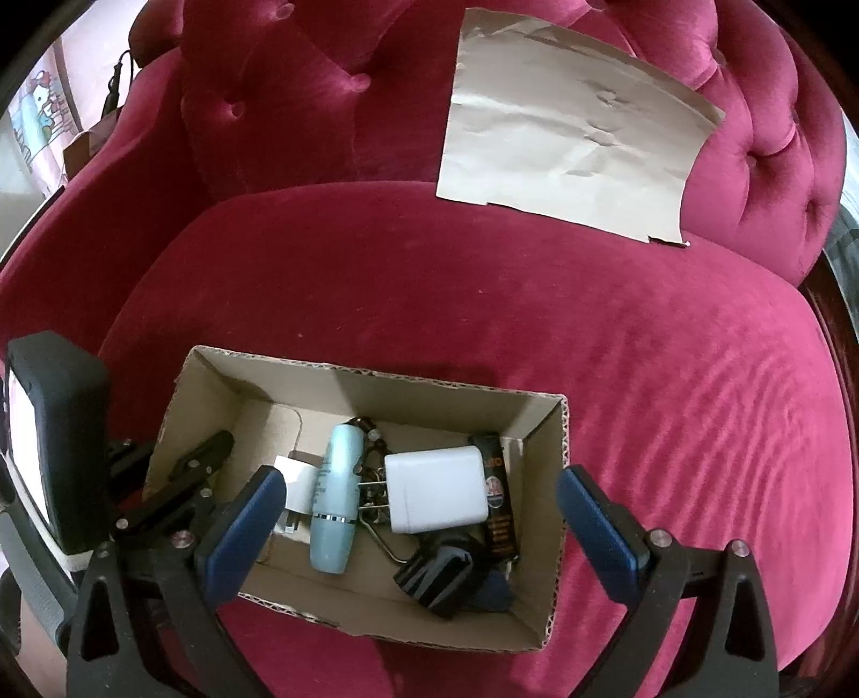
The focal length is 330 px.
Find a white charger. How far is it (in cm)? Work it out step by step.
Pixel: (436, 491)
Edges: (387, 495), (484, 484)
Span in the image = √((484 - 387)² + (495 - 484)²) = 98 px
Actual span ≈ 4.9 cm
Distance = focal length · actual span / span in the image = 330 · 4.9 / 98 = 16.5 cm
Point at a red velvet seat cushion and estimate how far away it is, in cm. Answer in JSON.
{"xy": [690, 362], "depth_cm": 21.6}
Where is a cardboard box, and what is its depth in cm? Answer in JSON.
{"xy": [278, 406], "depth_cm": 21.4}
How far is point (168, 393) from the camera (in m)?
0.22
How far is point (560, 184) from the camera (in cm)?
29.6
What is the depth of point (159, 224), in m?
0.32
